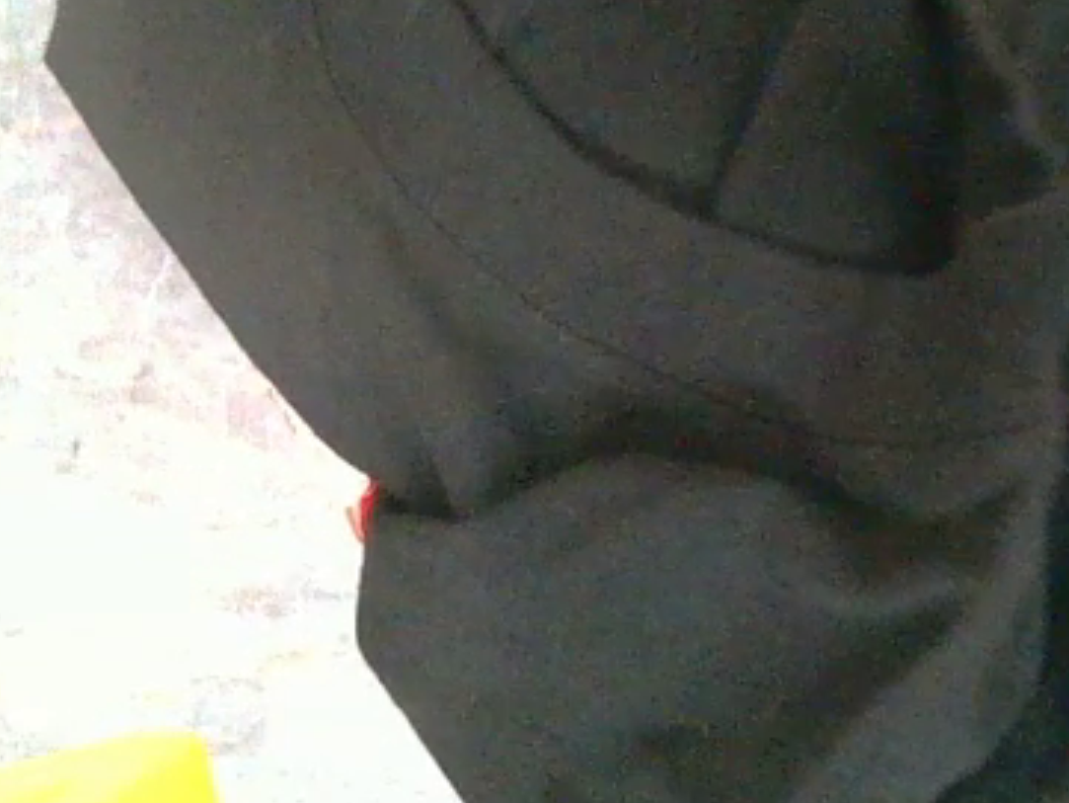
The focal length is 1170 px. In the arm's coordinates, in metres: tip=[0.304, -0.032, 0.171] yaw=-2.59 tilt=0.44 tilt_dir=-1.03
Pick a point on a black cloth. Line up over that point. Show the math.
Black cloth: at (931, 179)
Where the gripper would land: (714, 574)
Gap right in the image ≈ 0.032 m
Gap up in the image ≈ 0.056 m
Image right, in the arm's axes = (cos(yaw), sin(yaw)) = (cos(-2.59), sin(-2.59)) = (-0.852, -0.524)
Image up, in the arm's axes = (-sin(yaw), cos(yaw)) = (0.524, -0.852)
Move = gap right * image right + gap up * image up = 0.032 * (-0.852, -0.524) + 0.056 * (0.524, -0.852) = (0.002, -0.064) m
New position = tip + move = (0.304, -0.032) + (0.002, -0.064) = (0.306, -0.096) m
Length of the move = sqrt(0.002^2 + (-0.064)^2) = 0.064 m
Lined up already (within 0.02 m)? 0.064 >= 0.02, so no
